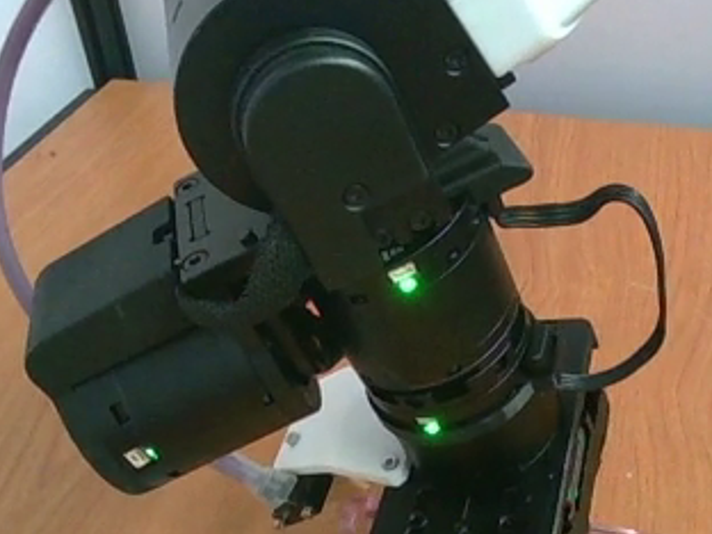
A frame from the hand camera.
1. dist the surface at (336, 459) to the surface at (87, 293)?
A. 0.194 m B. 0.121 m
B. 0.121 m
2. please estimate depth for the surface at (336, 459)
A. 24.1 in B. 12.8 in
B. 12.8 in
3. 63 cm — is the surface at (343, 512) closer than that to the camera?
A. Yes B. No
A. Yes
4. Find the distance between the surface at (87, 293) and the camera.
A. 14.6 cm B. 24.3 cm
B. 24.3 cm
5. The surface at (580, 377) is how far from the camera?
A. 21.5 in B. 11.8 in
B. 11.8 in
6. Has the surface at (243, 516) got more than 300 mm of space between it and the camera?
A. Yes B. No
A. Yes
